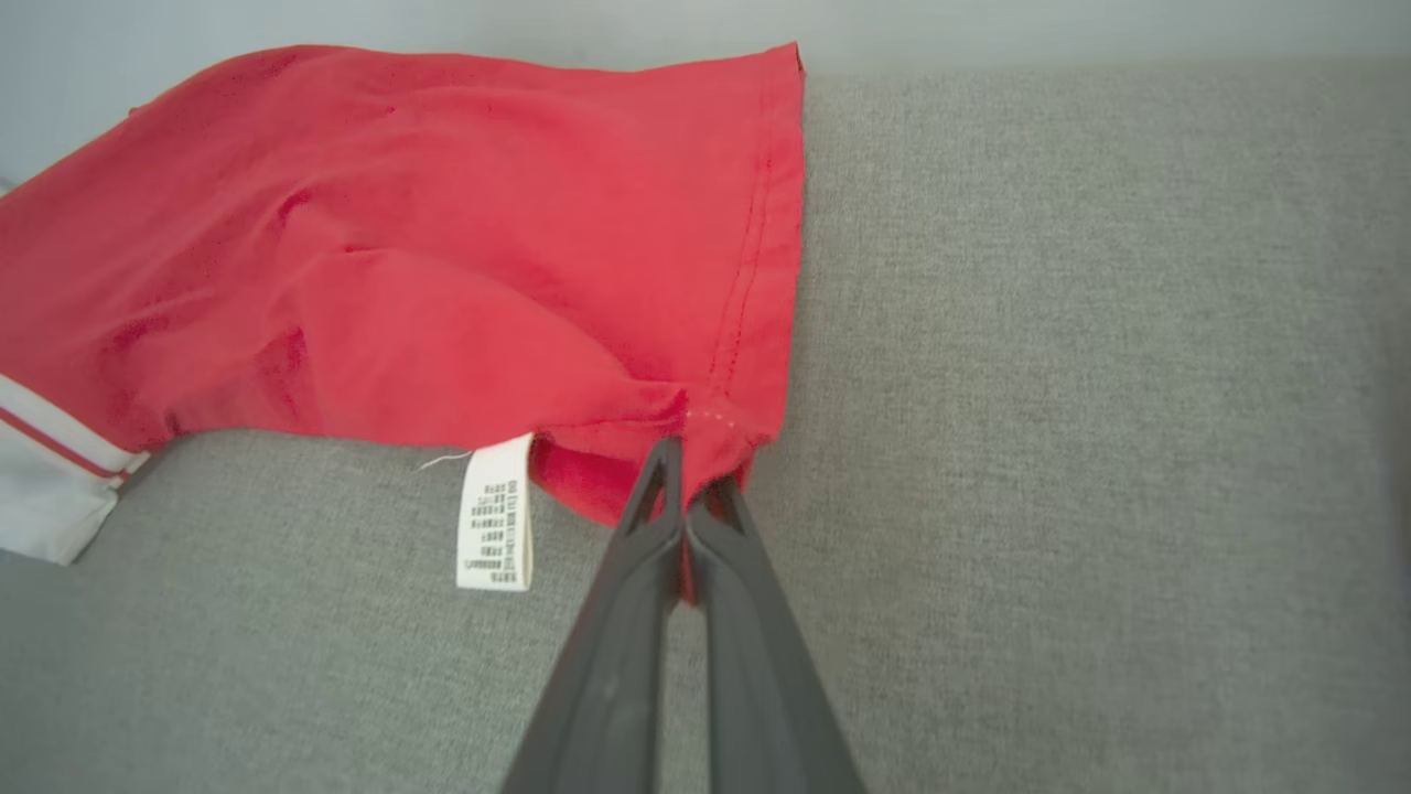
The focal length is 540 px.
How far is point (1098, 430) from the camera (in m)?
0.145
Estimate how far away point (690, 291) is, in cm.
17.9
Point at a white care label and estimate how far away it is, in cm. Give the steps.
Position in the image: (495, 527)
Edges: (494, 446), (494, 591)
Size in pixels = 591 - 446 = 145 px
Real size ≈ 3.2 cm
Distance = focal length * real size / size in pixels = 540 * 3.2 / 145 = 11.9 cm
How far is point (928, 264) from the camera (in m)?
0.177
